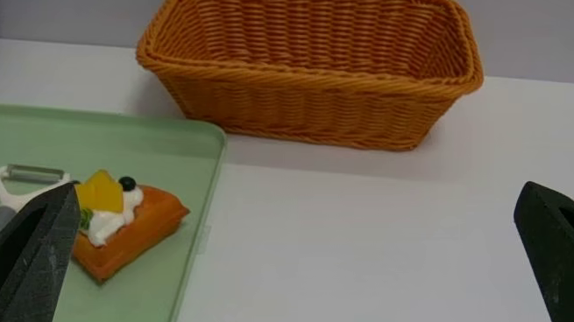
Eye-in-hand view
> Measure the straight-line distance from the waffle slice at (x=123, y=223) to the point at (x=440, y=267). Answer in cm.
23.2 centimeters
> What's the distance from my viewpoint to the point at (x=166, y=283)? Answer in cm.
39.2 centimeters
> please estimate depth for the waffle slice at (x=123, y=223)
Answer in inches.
15.1 inches
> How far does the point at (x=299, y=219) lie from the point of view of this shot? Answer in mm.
457 millimeters
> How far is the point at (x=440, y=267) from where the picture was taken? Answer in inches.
16.6 inches
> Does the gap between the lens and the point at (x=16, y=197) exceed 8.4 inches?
yes
